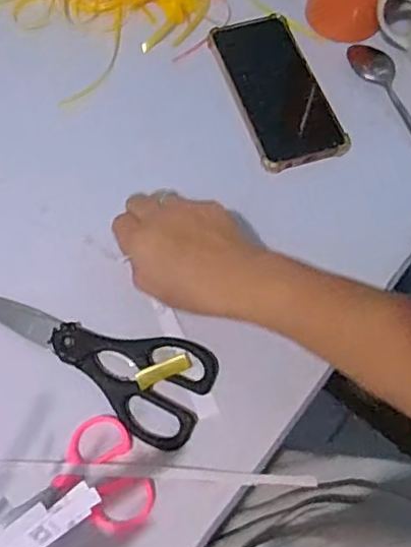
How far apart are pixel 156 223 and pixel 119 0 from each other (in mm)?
298

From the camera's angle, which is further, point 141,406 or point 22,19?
point 22,19

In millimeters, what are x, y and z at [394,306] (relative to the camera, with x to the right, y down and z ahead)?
(118, 20, 406)

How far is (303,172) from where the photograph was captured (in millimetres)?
573

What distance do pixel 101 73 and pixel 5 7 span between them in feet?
0.423

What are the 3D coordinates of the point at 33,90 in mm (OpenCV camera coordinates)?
(-167, -177, 583)

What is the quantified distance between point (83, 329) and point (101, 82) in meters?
0.255

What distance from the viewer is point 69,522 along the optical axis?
305 millimetres

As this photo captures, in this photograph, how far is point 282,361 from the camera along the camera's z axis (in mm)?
475

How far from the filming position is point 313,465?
1.836ft

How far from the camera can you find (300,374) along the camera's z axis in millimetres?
469

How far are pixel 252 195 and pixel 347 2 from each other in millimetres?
202

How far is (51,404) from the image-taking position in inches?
18.30

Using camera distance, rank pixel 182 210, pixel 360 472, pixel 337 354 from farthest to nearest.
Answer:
pixel 360 472 > pixel 182 210 > pixel 337 354

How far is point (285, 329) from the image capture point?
0.418 meters

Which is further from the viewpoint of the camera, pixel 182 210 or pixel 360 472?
pixel 360 472

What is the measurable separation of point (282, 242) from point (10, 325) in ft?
0.845

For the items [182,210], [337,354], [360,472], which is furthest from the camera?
[360,472]

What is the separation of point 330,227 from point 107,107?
0.239m

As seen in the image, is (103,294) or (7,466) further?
(103,294)

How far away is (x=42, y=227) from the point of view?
0.521m

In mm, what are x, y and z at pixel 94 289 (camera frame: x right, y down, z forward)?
(-90, 12, 499)

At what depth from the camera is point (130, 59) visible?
0.603 metres
